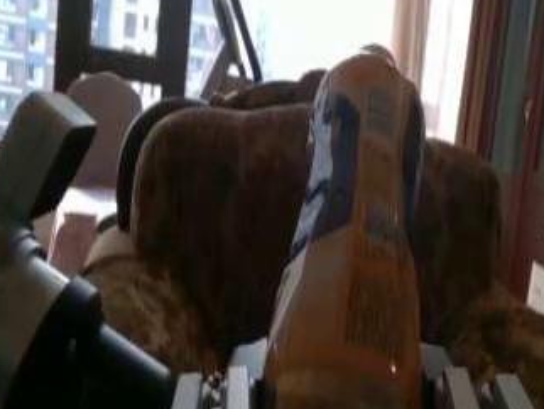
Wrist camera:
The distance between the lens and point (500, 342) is 1.27 m.
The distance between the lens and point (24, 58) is 3.26 m.
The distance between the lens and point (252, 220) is 1.35 m.
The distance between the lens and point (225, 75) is 2.46 m.
